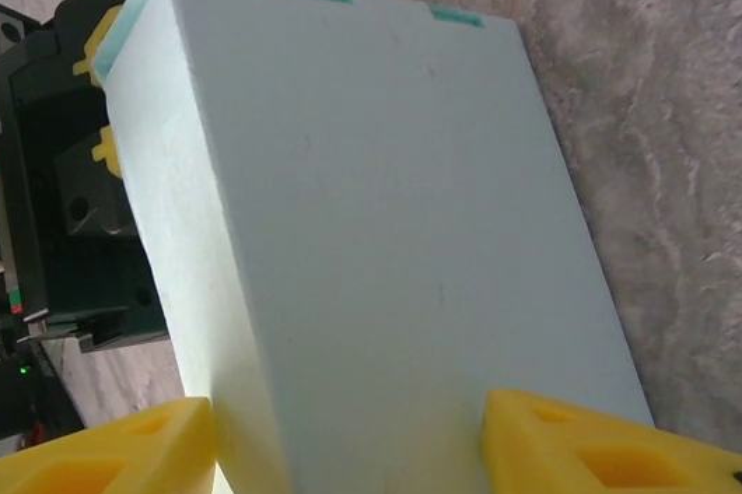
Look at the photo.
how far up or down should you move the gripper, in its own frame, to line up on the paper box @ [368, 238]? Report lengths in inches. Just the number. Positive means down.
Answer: -1.1
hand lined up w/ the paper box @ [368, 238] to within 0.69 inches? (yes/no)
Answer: no
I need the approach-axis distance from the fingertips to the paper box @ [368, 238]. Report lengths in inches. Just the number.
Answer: 0.5
